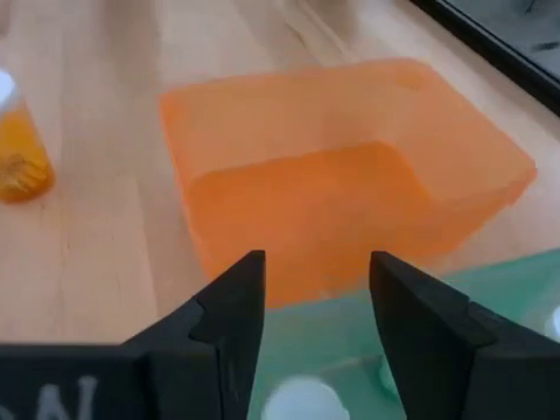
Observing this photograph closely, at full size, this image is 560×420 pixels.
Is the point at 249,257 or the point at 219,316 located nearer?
the point at 219,316

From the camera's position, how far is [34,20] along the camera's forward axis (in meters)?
0.379

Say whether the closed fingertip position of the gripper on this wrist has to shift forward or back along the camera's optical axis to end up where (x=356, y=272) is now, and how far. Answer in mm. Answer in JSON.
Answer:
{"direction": "forward", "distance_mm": 118}

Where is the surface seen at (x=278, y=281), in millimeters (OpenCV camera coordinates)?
(-1, 41, 215)

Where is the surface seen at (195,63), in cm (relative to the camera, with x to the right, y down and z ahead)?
(-8.0, -13.9, 36.0)

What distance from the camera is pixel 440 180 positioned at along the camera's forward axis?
279 mm

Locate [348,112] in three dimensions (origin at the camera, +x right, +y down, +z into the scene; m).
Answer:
(0.052, -0.074, 0.289)

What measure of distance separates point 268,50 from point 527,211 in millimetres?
282

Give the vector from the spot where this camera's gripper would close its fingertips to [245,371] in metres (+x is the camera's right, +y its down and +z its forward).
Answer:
(-0.019, 0.019, -0.021)

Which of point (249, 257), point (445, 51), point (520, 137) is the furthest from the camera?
point (445, 51)

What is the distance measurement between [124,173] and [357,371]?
7.50 inches

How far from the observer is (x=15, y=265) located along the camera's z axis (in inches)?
7.89

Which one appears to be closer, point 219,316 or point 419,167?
point 219,316

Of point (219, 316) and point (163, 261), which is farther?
point (163, 261)

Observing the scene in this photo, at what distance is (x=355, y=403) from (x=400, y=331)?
0.112m

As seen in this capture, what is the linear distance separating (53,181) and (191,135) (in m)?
0.093

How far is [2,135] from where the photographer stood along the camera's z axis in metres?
0.206

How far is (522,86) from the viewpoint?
40.9cm

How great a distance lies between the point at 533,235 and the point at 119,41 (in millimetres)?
400

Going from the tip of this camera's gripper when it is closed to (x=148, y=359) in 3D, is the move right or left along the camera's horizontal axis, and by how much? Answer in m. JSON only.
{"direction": "left", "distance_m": 0.024}

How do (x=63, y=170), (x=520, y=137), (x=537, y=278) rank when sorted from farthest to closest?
1. (x=520, y=137)
2. (x=63, y=170)
3. (x=537, y=278)

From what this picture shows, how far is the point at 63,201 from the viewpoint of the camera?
0.234 m

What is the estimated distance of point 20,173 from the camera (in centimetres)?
22.5

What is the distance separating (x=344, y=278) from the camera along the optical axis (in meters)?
0.223

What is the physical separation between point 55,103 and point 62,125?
31mm

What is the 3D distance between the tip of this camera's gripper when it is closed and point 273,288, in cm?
10.7

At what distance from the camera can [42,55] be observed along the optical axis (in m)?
0.340
